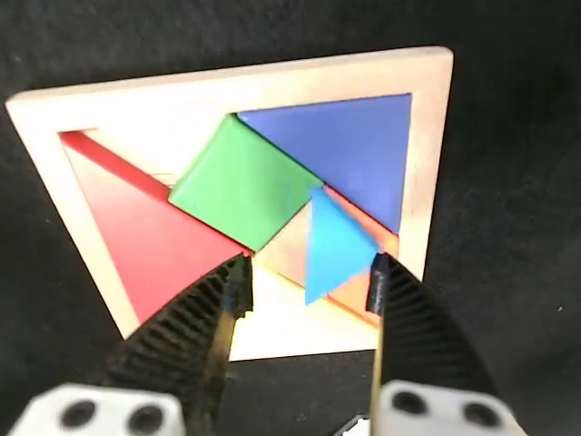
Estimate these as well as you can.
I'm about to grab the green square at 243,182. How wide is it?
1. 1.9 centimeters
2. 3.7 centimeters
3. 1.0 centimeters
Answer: 2
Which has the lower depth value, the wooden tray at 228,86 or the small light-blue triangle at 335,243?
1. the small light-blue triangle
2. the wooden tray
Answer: 2
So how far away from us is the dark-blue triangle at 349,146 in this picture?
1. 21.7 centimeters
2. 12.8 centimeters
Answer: 2
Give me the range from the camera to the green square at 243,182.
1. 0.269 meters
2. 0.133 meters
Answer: 2
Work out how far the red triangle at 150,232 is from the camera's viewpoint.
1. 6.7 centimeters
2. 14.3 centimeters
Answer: 2
